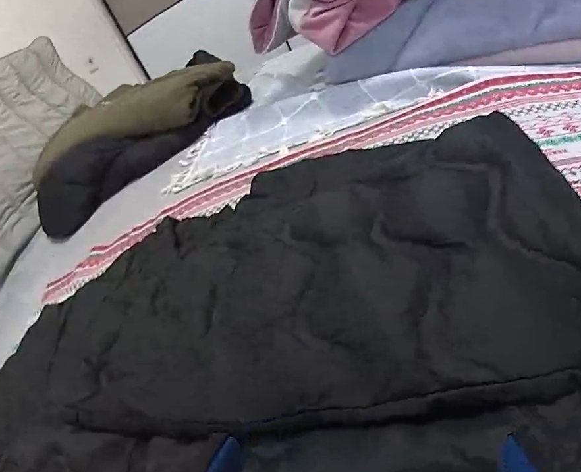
depth check: the spot at (574, 152) vs the spot at (388, 291), which is farther
The spot at (574, 152)
Let me know the depth of the spot at (524, 249). In metres, please.
0.177 m
How far does the camera sit from the spot at (64, 463) in metres?
0.257 m
Depth of the spot at (174, 351) from the viewer in metres?
0.257 m
